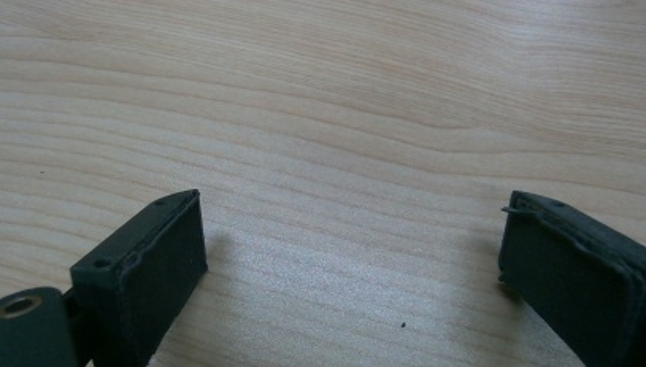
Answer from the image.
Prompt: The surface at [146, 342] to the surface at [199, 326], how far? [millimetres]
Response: A straight line from the surface at [146, 342] to the surface at [199, 326] would be 28 mm long.

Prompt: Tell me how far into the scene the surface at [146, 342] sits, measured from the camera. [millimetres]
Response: Looking through the camera, the surface at [146, 342] is about 63 mm away.

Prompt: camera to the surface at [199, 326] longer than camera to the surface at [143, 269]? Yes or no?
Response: Yes.

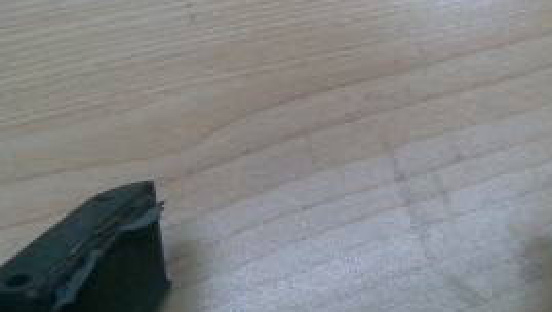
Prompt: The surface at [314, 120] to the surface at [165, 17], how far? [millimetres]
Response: A straight line from the surface at [314, 120] to the surface at [165, 17] would be 58 mm long.

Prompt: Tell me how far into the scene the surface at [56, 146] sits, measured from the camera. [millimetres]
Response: Looking through the camera, the surface at [56, 146] is about 122 mm away.

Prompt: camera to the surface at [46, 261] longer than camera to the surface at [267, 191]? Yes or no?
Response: No.

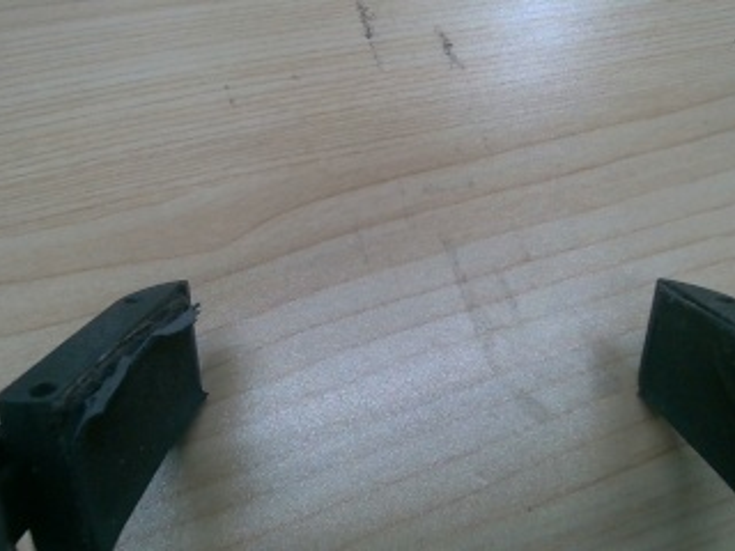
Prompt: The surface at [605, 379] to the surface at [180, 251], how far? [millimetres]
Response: A straight line from the surface at [605, 379] to the surface at [180, 251] would be 99 mm long.

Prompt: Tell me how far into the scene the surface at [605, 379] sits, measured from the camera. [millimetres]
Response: Looking through the camera, the surface at [605, 379] is about 106 mm away.

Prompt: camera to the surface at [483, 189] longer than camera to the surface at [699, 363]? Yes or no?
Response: Yes.

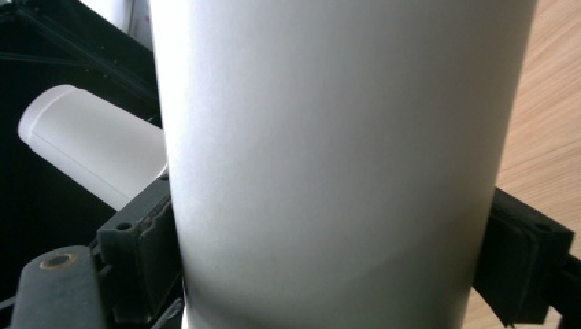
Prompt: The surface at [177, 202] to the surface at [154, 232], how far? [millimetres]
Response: A straight line from the surface at [177, 202] to the surface at [154, 232] would be 9 mm long.

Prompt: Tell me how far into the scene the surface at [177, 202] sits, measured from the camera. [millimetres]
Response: Looking through the camera, the surface at [177, 202] is about 67 mm away.

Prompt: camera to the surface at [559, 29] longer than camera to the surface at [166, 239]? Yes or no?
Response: Yes.

